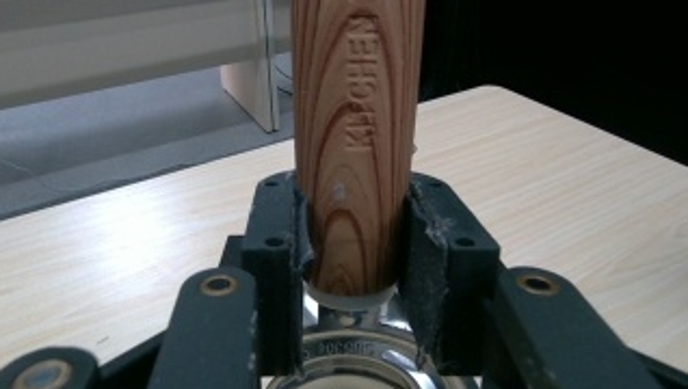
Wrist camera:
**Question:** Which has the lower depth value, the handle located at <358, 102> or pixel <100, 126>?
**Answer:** the handle located at <358, 102>

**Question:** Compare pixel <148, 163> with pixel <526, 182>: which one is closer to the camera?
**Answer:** pixel <526, 182>

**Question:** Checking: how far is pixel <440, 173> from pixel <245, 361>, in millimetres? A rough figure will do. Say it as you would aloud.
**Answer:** four hundred ninety-four millimetres

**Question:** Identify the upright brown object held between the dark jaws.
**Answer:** It is a wooden or wood-look handle attached to a shiny metal piece.

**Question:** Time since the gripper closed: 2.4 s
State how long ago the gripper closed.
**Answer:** 2.4 s ago

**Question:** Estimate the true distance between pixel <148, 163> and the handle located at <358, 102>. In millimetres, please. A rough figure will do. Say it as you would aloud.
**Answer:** one thousand seven hundred eighty-five millimetres

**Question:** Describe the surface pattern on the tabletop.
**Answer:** Pale, light wood grain

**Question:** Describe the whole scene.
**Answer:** A dark gripper holds an upright brown handle with a shiny metal part at its lower end. Beneath it is a pale wood-look table, with a grey floor and some furniture panels in the background. The upper right of the view is very dark.

